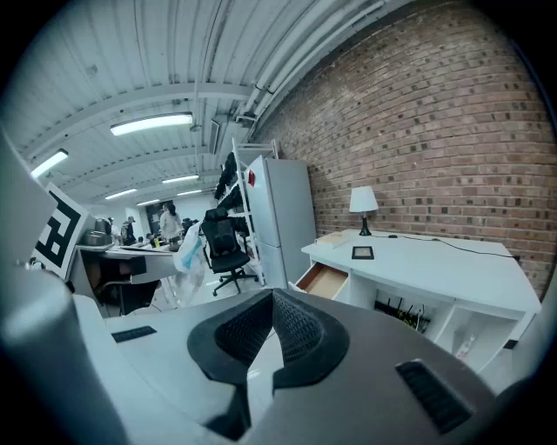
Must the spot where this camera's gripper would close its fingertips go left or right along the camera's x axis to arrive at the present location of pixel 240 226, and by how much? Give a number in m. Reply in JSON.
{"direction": "left", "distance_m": 0.492}

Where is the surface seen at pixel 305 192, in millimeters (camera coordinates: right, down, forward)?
(306, -328, 1357)

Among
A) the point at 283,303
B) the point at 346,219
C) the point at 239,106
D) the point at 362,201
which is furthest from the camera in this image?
the point at 239,106

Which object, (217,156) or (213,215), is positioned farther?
(217,156)

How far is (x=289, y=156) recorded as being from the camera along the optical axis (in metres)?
1.649

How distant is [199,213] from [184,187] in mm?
1277

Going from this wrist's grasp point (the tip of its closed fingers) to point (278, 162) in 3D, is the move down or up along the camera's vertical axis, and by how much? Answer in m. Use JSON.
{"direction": "up", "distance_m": 0.620}

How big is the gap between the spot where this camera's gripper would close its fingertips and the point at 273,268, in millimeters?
1343

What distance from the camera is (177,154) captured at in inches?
99.28

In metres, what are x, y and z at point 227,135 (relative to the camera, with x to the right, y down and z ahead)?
(-0.923, -1.657, 2.120)

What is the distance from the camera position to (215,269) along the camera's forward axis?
1466mm

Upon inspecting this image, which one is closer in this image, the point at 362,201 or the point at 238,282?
the point at 362,201

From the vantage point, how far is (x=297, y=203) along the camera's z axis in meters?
1.305

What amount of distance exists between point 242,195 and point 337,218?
43.46 inches

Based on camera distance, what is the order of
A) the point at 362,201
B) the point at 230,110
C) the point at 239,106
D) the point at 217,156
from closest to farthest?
the point at 362,201 < the point at 239,106 < the point at 230,110 < the point at 217,156

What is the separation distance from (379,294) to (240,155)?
217.3cm

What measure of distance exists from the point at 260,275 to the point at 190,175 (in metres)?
3.978

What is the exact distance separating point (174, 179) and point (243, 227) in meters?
3.557

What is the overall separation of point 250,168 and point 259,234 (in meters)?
0.728

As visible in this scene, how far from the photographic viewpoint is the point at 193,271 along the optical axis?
0.464 feet

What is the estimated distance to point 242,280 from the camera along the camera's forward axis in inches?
75.98

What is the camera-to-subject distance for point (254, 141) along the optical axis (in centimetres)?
236.0

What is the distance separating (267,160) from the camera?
1.114 metres

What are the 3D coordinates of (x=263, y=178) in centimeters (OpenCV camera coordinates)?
(-12.1, -39.8, 113.2)

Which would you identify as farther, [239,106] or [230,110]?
[230,110]

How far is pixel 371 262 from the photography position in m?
0.544

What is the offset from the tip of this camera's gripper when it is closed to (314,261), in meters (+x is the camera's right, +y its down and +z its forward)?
(0.278, 0.219, 0.807)
